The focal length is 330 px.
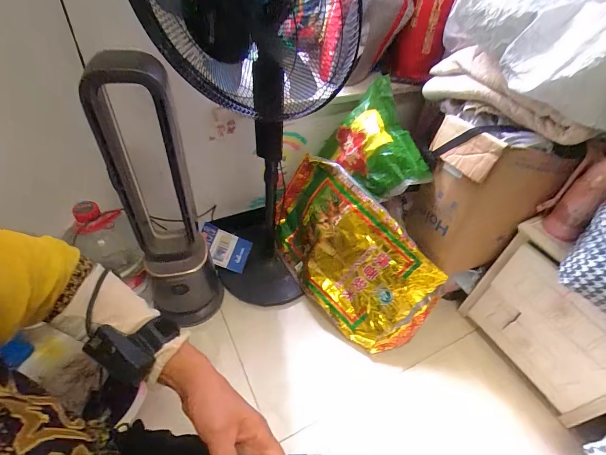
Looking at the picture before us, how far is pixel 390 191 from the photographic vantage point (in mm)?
1067

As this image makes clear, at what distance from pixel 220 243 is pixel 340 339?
1.913 ft

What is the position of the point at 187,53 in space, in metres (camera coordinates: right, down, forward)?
(-0.255, -0.384, 0.730)

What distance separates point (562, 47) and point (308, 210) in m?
0.839

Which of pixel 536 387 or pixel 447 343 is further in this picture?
pixel 447 343

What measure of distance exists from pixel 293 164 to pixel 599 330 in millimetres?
1068

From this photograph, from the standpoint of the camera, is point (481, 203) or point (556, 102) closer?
point (556, 102)

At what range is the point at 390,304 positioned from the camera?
1.104 meters

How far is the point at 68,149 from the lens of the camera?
0.857 m

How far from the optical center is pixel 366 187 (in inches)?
45.51

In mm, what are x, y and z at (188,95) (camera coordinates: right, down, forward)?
(-351, -405, 1016)

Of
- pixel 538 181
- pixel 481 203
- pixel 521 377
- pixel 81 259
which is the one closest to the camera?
pixel 81 259

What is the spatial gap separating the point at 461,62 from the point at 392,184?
1.279 feet

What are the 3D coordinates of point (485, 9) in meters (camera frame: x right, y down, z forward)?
(0.453, -0.540, 0.822)

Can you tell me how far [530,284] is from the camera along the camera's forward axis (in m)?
0.946

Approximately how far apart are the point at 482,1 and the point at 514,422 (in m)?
1.223

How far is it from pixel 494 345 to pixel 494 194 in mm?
559

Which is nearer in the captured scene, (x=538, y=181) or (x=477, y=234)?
(x=538, y=181)

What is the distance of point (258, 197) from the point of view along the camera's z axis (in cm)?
135.3

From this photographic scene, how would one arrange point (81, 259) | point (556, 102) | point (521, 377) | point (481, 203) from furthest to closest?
point (521, 377) → point (481, 203) → point (556, 102) → point (81, 259)

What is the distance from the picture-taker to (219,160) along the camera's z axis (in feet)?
4.015

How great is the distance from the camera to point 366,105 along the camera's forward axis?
3.730 ft

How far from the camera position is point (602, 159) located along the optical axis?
0.775m
